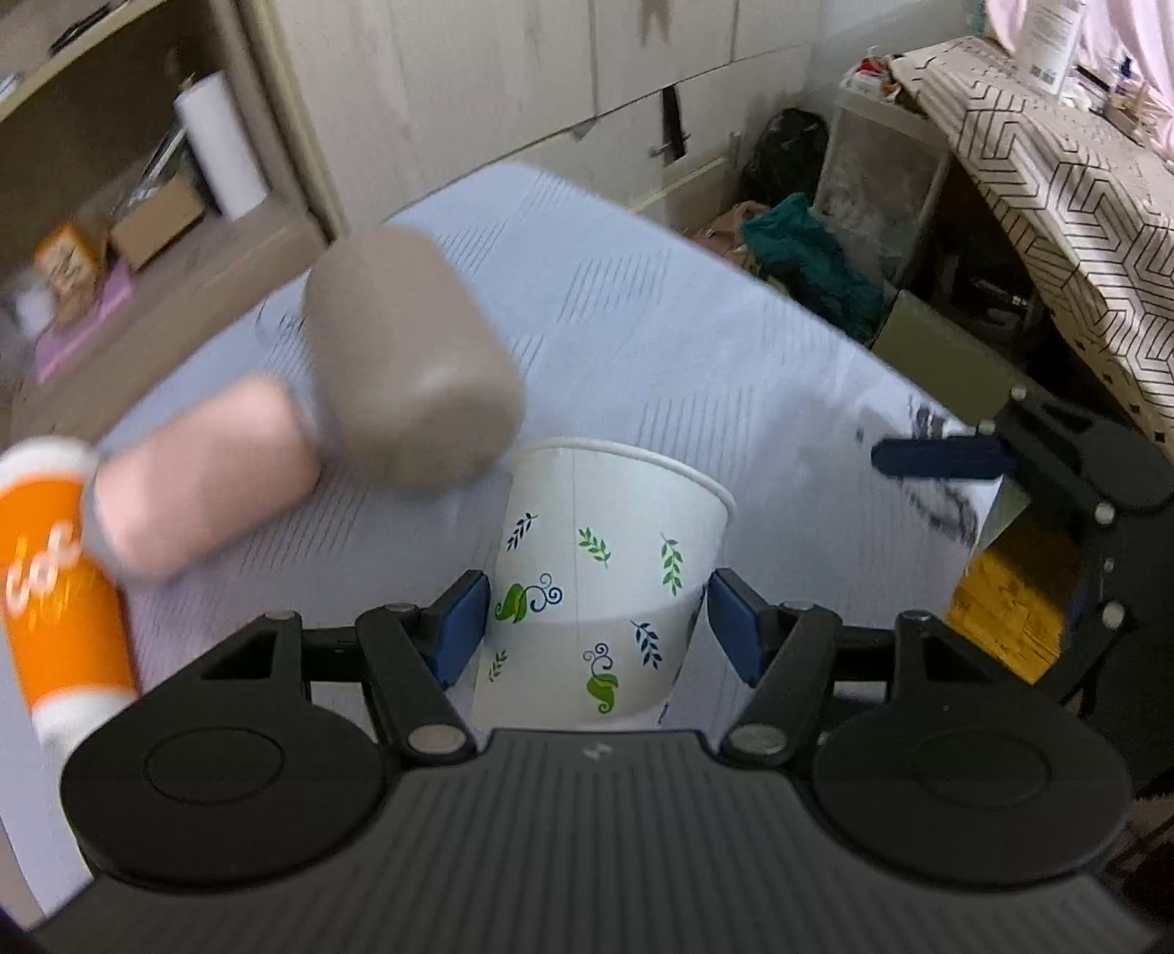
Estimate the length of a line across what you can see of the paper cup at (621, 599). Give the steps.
Physical size ~ 5.3 cm
Edge pixels: (493, 575), (698, 615)
Size in pixels = sqrt((698 - 493)**2 + (615 - 575)**2) = 209 px
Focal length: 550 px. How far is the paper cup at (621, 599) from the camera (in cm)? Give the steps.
Depth = focal length * physical size / size in pixels = 550 * 5.3 / 209 = 13.9 cm
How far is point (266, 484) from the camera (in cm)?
19.7
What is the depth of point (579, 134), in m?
0.665
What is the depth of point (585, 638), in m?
0.120
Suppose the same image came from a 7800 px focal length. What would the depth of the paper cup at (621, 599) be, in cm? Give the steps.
Depth = focal length * physical size / size in pixels = 7800 * 5.3 / 209 = 197.8 cm
